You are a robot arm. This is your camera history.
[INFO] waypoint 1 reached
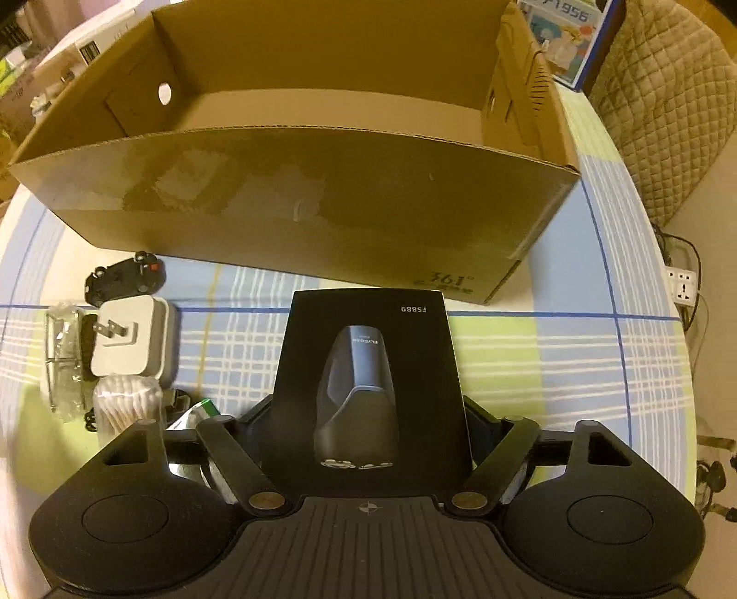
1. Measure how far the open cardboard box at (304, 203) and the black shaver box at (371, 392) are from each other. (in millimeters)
80 mm
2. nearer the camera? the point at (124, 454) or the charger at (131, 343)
the point at (124, 454)
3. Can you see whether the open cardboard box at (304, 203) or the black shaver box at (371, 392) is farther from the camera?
the open cardboard box
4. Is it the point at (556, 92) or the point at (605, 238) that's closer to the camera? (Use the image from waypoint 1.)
the point at (556, 92)
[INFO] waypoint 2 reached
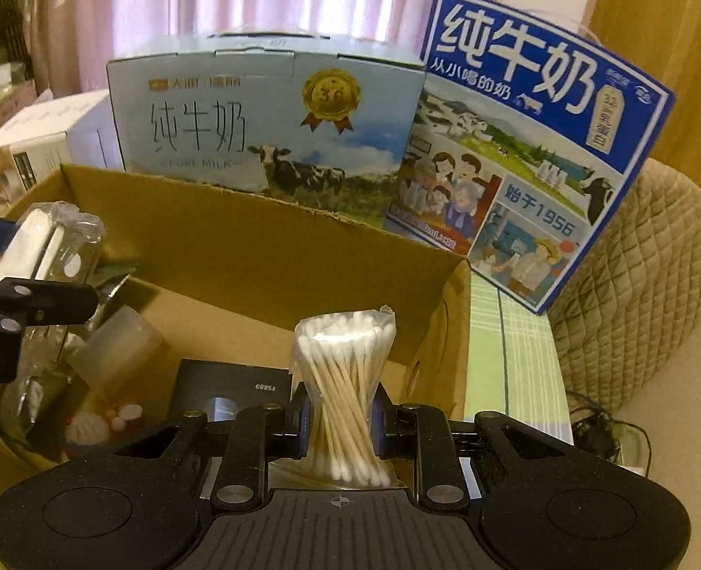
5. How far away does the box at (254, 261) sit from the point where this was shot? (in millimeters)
245 mm
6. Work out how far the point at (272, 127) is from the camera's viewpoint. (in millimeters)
275 mm
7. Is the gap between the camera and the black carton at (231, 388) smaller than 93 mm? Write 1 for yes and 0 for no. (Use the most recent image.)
0
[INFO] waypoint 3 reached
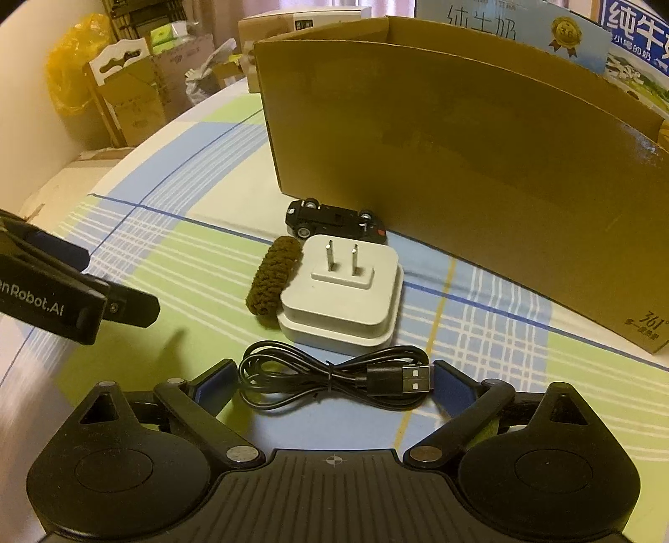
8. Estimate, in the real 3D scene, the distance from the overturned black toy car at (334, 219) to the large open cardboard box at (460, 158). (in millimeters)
87 mm
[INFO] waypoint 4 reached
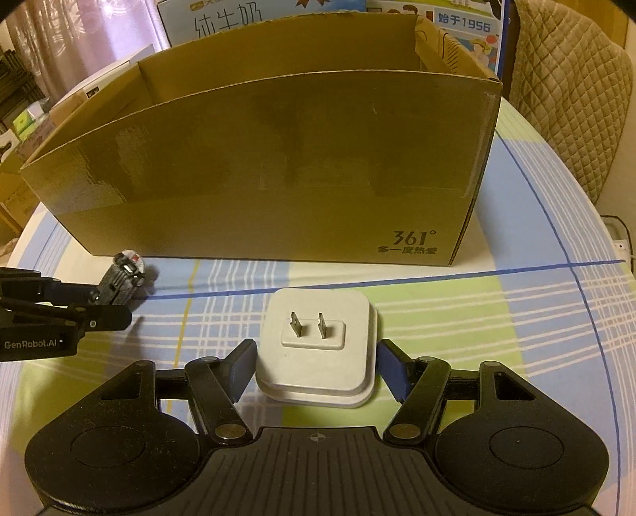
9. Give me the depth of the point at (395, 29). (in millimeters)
204 mm
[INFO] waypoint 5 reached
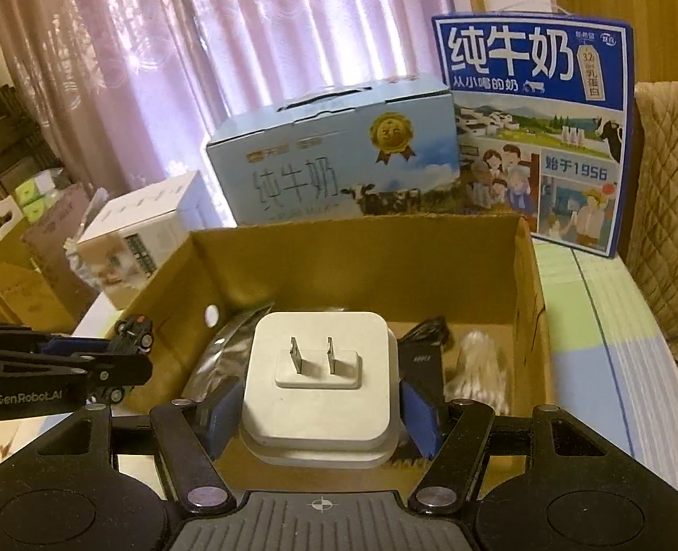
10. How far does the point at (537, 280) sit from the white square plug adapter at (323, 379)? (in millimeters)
173 mm
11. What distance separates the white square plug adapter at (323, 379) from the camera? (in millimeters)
123 mm
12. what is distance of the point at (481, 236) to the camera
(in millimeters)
306 mm
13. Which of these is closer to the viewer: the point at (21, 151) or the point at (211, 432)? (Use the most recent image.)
the point at (211, 432)
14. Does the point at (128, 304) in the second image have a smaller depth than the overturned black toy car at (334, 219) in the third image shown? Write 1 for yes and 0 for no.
0
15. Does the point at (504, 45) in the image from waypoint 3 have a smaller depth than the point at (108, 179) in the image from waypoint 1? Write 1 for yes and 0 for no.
0
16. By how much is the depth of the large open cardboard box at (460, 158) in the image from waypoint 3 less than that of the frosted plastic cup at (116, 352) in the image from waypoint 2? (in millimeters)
91 mm
